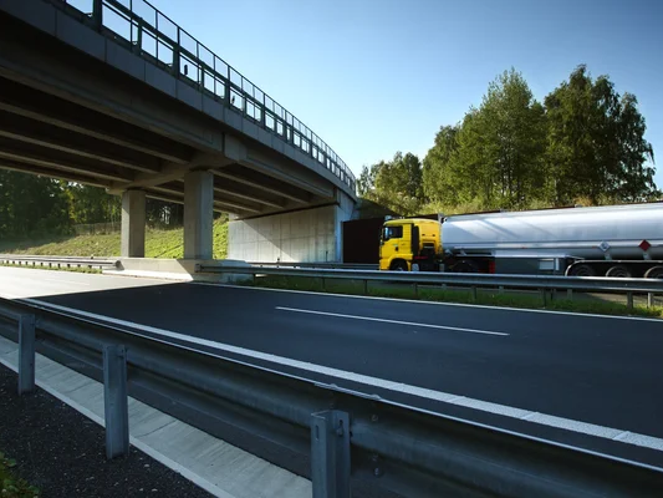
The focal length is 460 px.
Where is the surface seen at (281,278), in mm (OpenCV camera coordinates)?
(-2043, 1202, 18986)

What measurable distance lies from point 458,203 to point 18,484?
44.3 metres

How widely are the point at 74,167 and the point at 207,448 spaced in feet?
77.6

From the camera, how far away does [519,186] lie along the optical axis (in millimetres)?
40569

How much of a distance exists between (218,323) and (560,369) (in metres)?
6.16

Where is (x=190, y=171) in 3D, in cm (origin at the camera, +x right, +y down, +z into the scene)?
(-688, -381, 2268)

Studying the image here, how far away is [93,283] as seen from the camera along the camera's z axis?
63.4 ft

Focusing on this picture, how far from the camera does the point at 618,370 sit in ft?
18.0

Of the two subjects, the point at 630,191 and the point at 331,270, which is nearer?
the point at 331,270

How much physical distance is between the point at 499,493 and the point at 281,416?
1.16 meters

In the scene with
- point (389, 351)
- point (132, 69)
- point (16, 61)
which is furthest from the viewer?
point (132, 69)

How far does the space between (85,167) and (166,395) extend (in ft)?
78.7

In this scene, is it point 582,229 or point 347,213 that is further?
point 347,213

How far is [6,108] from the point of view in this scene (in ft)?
48.4

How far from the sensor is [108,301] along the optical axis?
41.8 ft

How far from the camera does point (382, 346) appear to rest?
6.96m

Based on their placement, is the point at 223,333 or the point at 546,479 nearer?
the point at 546,479

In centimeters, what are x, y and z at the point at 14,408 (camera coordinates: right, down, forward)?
(-294, 148, 432)

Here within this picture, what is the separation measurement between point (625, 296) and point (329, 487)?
1457cm

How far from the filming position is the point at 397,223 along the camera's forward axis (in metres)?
20.8

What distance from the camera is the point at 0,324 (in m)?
6.07

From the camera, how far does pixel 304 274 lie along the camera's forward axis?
1641 cm

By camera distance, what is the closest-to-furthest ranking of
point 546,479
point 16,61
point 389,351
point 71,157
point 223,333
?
point 546,479
point 389,351
point 223,333
point 16,61
point 71,157
